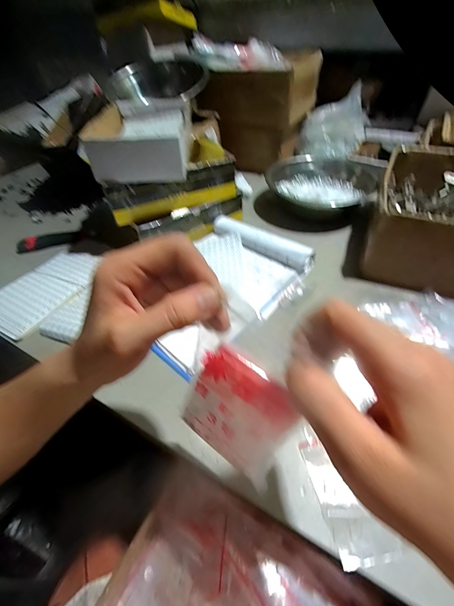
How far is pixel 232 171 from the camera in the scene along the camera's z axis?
54.3cm

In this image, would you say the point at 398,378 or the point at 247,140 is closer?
the point at 398,378

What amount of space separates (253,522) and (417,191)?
0.70m

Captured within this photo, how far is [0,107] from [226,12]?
106.1 centimetres

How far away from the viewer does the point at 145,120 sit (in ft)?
1.85

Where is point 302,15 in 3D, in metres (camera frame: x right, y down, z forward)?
(0.208, -0.788, 0.752)

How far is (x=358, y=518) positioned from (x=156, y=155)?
0.53m

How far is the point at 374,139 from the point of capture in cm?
82.2

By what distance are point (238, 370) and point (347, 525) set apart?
0.22 m

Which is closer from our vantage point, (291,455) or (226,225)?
(291,455)

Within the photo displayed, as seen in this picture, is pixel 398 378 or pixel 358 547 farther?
pixel 358 547

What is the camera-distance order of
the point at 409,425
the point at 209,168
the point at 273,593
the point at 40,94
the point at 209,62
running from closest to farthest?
1. the point at 409,425
2. the point at 273,593
3. the point at 209,168
4. the point at 209,62
5. the point at 40,94

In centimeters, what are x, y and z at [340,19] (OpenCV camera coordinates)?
(30.7, -76.8, 74.2)

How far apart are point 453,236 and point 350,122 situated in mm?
541

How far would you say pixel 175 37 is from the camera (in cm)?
83.6

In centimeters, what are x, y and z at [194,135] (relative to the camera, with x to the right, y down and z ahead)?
(-7.3, -37.4, 61.0)

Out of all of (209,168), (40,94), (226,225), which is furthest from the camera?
(40,94)

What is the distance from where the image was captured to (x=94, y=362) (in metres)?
0.17

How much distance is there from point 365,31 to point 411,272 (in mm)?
799

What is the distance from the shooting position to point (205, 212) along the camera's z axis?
0.56 metres

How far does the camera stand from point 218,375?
0.19 m

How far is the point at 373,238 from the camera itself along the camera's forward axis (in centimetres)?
44.4

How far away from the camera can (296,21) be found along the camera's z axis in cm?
76.4
